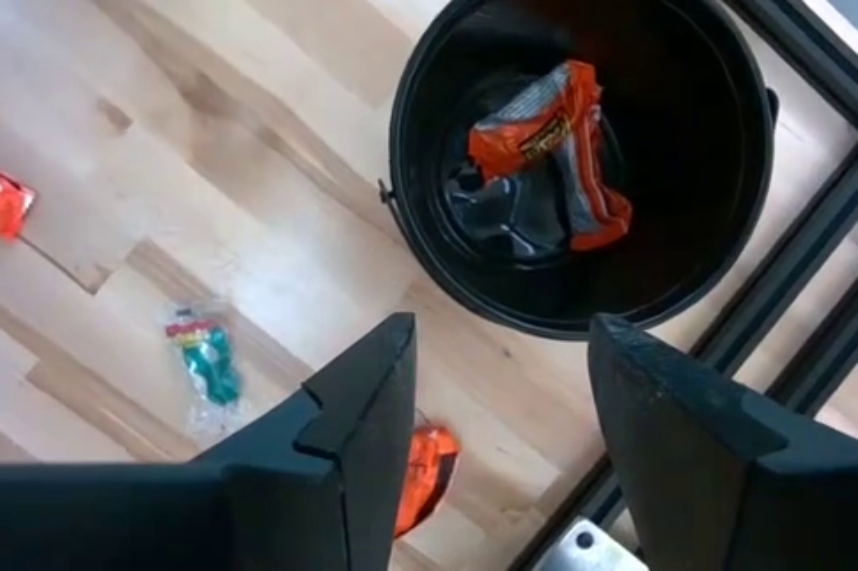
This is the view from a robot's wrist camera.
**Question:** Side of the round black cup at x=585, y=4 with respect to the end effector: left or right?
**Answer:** Confirmed: right.

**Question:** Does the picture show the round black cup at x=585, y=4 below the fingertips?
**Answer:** No.

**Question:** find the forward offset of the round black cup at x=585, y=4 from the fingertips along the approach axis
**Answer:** Approx. 17.0 cm.

